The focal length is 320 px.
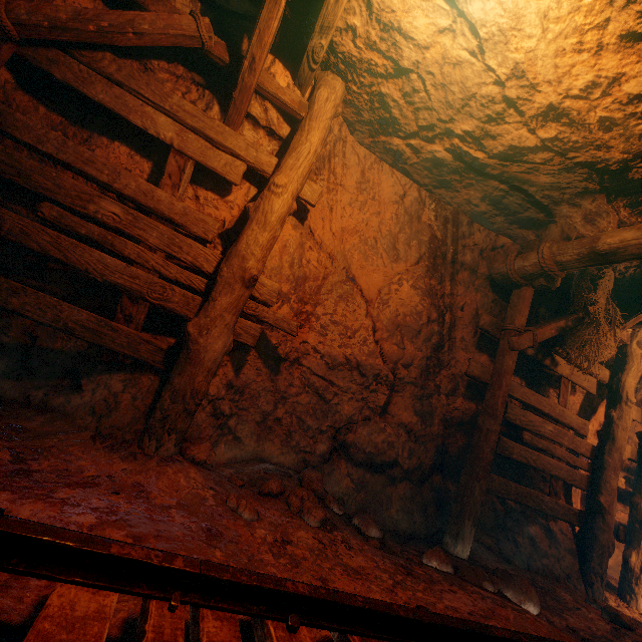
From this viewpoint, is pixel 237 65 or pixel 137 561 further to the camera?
pixel 237 65

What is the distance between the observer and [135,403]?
114 inches

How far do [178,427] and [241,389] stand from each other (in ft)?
3.13

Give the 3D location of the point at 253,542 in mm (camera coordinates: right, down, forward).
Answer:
(-478, 1561, 2266)

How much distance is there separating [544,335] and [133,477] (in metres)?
5.03

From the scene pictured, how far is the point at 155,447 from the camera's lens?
2711 millimetres

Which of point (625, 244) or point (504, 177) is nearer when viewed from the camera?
point (625, 244)

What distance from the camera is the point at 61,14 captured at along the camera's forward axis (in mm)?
2648

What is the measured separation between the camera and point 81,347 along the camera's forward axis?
3.12m

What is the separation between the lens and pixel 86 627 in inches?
36.8

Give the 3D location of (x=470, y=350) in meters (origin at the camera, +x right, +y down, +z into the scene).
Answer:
(2.30, 0.45, 4.92)

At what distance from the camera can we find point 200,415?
3162 millimetres

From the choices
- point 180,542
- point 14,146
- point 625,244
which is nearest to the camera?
point 180,542

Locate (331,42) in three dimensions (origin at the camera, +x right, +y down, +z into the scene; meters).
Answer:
(0.11, -2.87, 3.31)

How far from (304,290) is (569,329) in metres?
3.89

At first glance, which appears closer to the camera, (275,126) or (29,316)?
(29,316)

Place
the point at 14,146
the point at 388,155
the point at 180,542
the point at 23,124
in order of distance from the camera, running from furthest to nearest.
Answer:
the point at 388,155, the point at 14,146, the point at 23,124, the point at 180,542

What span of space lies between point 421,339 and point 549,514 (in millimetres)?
3203

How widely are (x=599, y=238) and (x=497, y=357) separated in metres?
1.83

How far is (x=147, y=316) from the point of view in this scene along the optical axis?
3.30m

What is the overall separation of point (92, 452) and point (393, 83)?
15.1 ft

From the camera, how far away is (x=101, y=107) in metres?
3.30

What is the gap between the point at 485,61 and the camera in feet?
9.62
